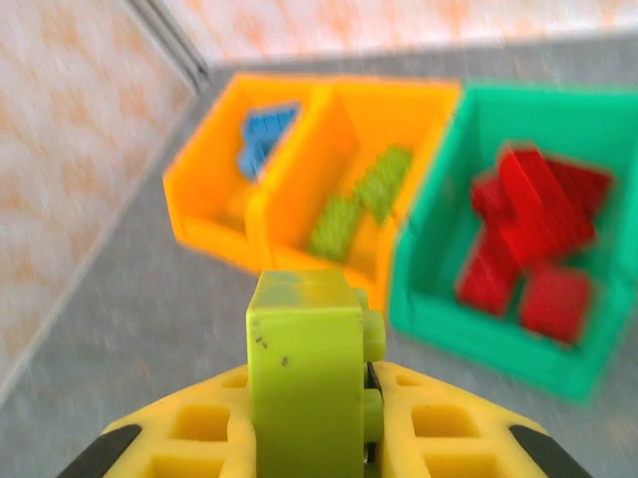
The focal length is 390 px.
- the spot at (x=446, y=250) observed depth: 307 millimeters
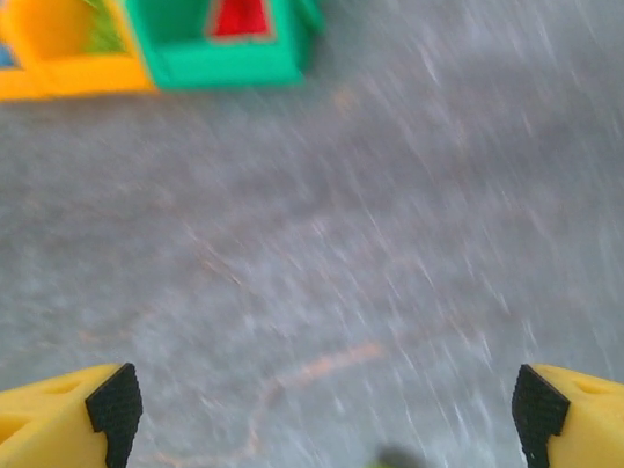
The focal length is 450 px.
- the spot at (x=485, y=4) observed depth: 283 millimeters
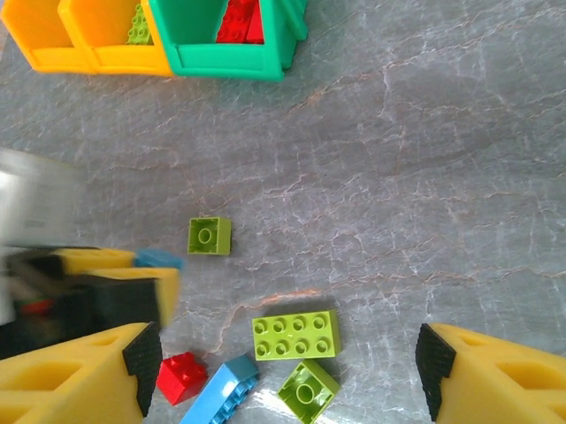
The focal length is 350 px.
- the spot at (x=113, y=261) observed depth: 228 millimeters
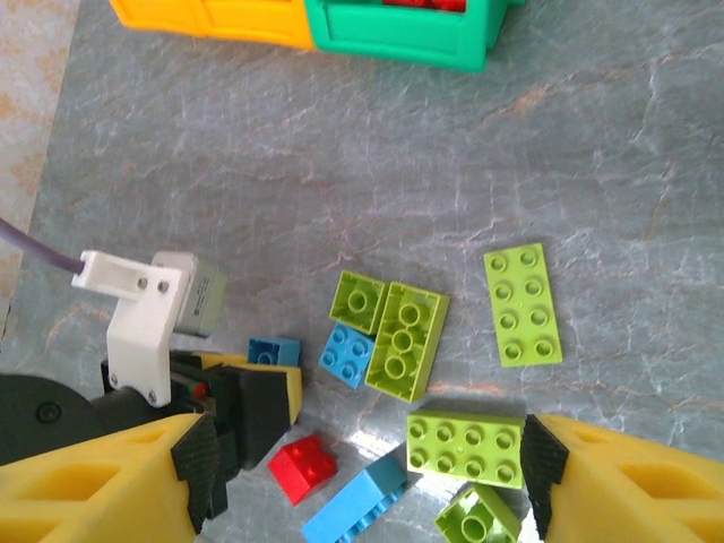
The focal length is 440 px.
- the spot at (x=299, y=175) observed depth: 334 millimeters
